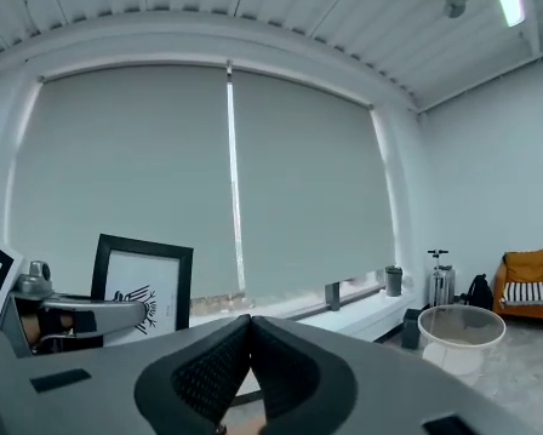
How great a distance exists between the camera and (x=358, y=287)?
79.47 inches

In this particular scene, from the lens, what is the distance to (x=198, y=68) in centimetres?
129.8

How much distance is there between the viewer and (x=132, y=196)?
102.5 centimetres

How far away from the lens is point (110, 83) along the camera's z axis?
0.99m

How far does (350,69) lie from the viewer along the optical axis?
1.66 m

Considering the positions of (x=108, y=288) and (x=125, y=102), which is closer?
(x=108, y=288)

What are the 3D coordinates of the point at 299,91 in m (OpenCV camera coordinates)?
(0.315, -1.307, 1.693)

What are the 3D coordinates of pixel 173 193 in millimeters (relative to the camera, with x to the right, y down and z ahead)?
(-663, -171, 1137)

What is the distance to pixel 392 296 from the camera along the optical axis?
172.3 cm

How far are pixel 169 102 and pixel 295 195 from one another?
4.183 feet

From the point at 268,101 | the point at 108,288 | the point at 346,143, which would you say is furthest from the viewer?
the point at 346,143

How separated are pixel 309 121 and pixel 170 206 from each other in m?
1.47

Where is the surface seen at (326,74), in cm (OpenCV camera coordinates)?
(62.4, -155.0, 168.4)

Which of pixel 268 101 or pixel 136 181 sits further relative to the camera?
pixel 268 101

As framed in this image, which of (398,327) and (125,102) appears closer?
(125,102)

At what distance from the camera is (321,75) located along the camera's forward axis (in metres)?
1.68

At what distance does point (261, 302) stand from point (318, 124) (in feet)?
5.78

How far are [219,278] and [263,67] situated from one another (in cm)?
191.1

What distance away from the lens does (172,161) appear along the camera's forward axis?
1155mm

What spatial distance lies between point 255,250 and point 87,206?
1.24 metres

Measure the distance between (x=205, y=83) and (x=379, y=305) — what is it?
102.45 inches

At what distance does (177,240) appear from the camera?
1.11 m

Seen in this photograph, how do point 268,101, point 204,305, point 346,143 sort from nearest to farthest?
point 204,305
point 268,101
point 346,143
